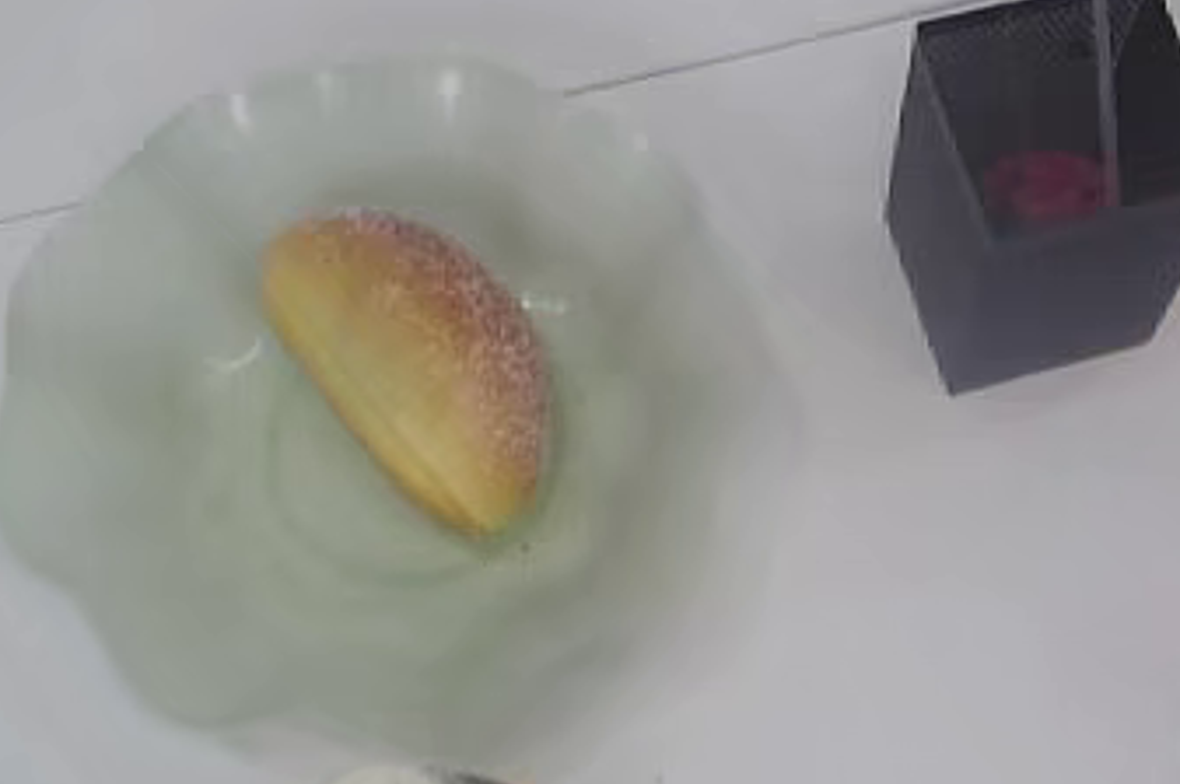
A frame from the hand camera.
The plate is roughly 8.7 in across.
The straight-line distance between the plate at (x=180, y=481) and the pen holder at (x=1031, y=271) is 10.4 in.
